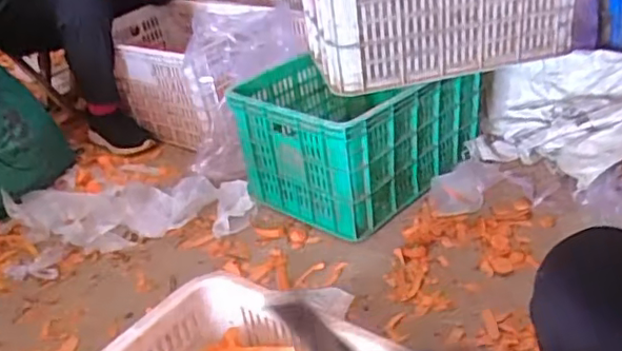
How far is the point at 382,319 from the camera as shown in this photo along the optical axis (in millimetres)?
995

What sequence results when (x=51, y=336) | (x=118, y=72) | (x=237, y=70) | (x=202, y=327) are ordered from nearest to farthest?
1. (x=202, y=327)
2. (x=51, y=336)
3. (x=237, y=70)
4. (x=118, y=72)

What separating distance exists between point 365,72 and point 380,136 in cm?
12.7

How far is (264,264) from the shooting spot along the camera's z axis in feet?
3.83

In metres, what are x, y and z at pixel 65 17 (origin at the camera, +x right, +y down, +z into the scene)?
(-0.600, -0.387, 1.562)

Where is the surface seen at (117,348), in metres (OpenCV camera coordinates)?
(-0.205, 0.185, 0.652)

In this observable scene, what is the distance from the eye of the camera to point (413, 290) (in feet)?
3.41

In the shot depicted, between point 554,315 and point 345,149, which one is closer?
point 554,315

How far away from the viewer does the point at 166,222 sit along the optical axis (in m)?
1.29

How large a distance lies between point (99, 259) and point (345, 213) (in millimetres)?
514

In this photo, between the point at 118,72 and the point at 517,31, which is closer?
the point at 517,31

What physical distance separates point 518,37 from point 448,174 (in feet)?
1.05

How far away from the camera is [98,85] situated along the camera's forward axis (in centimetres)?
177.4

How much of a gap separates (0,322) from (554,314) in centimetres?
102.3

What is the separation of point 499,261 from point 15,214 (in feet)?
3.44

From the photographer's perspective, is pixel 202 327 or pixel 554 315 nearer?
pixel 554 315

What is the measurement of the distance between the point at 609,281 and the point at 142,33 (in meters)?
1.78

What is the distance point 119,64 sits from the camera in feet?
5.53

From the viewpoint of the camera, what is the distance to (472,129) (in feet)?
4.50

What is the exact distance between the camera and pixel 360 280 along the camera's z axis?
1.07 m

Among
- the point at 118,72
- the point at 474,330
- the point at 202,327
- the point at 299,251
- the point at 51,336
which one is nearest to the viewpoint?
the point at 202,327

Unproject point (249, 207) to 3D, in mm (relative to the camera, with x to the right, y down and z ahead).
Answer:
(-129, 71, 1326)

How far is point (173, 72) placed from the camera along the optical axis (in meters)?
1.52
